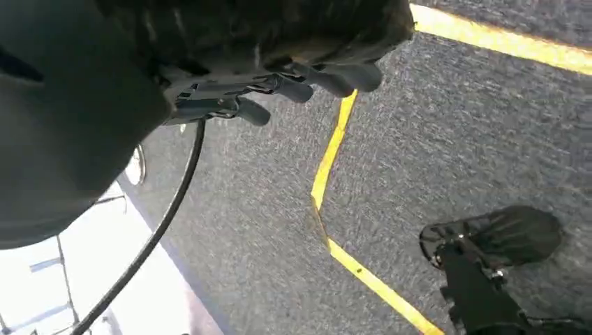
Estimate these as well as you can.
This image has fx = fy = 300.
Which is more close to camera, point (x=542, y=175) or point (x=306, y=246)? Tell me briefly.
Should be point (x=542, y=175).
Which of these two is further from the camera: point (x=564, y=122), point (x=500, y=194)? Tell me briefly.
Probably point (x=500, y=194).
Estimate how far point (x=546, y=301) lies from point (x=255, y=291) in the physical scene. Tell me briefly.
About 104.3 cm.
